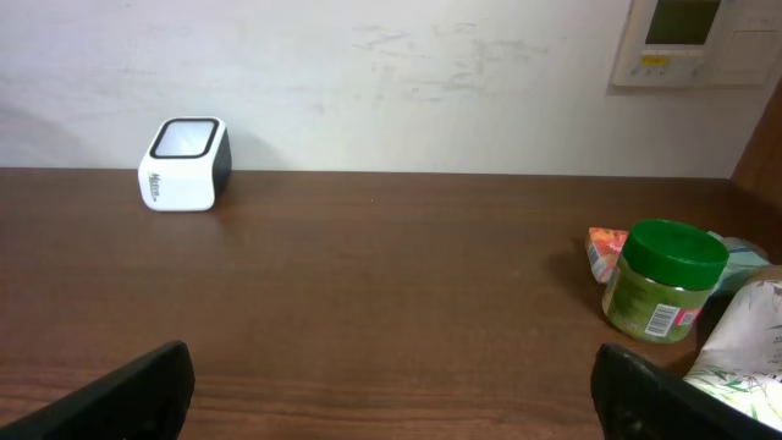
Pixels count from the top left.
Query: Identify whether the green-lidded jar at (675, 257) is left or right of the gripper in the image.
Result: right
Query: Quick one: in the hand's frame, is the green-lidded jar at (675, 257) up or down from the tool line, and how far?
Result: 7.2 cm down
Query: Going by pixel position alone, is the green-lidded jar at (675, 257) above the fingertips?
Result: yes
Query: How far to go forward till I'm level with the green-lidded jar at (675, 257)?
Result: 17.7 cm
